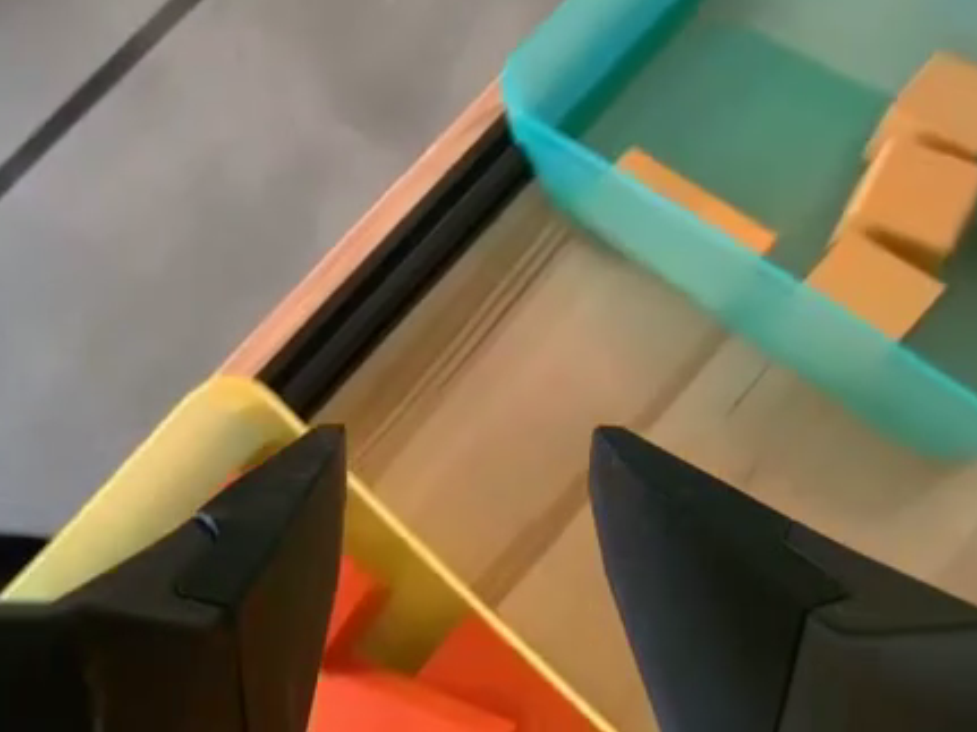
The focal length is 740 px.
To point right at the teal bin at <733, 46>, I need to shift one hundred sixteen millimetres right and sixty-four millimetres up.
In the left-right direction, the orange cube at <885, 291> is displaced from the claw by one hundred twenty-nine millimetres right.
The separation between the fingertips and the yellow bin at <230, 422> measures one hundred forty-nine millimetres.
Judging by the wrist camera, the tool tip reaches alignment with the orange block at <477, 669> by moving down.
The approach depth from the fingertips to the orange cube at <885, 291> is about one hundred eleven millimetres.
